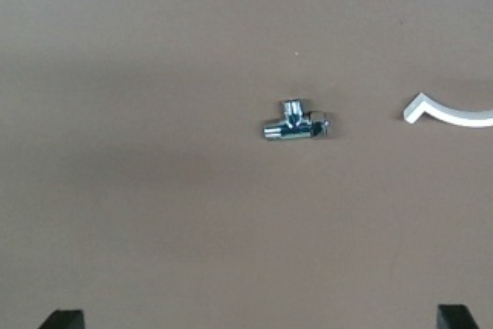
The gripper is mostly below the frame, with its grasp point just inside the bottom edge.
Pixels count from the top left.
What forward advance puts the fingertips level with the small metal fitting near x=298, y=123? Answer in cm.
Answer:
Around 38.8 cm
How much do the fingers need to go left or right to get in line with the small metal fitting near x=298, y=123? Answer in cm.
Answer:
0.7 cm to the right
